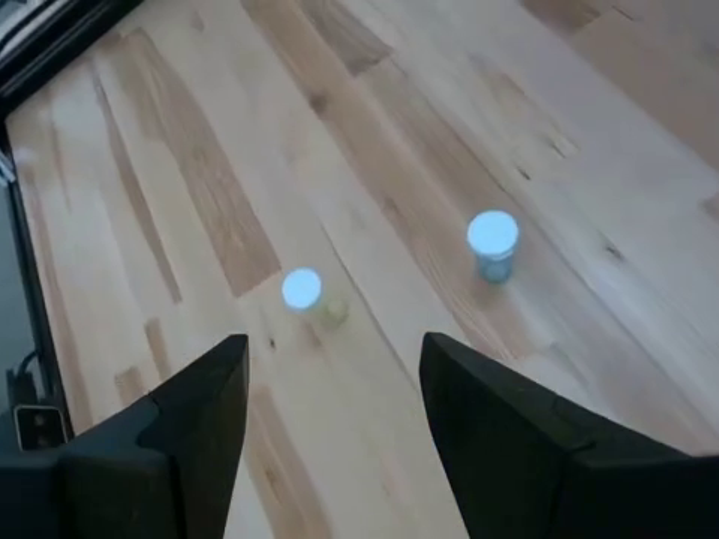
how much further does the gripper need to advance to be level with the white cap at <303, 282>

About 7.5 in

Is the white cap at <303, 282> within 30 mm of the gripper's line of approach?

No

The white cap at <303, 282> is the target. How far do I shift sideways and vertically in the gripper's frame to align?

Left 0.1 in; down 2.3 in

